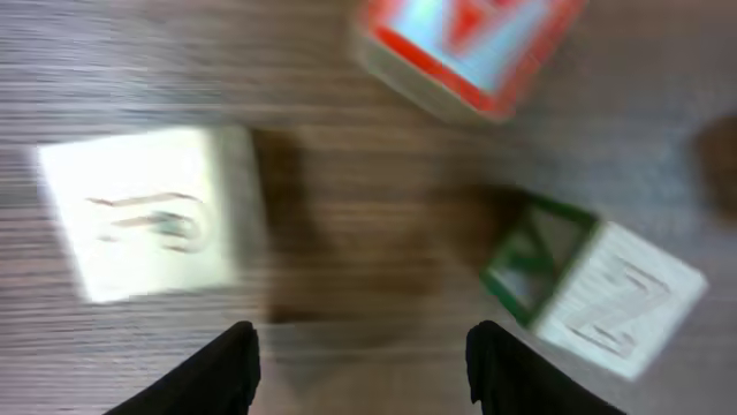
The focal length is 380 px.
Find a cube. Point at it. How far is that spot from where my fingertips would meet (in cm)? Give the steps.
Where the fingertips would meet: pixel (366, 341), depth ≈ 9.5 cm
Cube: pixel (600, 293), depth ≈ 8.0 cm
Forward = object depth - fingertip depth = 8.0 - 9.5 = -1.5 cm
Right of the fingertips ≈ 5.1 cm
Down from the fingertips ≈ -1.5 cm
Straight-line distance = sqrt(forward^2 + right^2 + down^2) = sqrt((-1.5)^2 + 5.1^2 + (-1.5)^2) = 5.5 cm
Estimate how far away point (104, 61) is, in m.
0.089
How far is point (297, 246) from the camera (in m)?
0.104
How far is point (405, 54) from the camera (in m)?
0.065
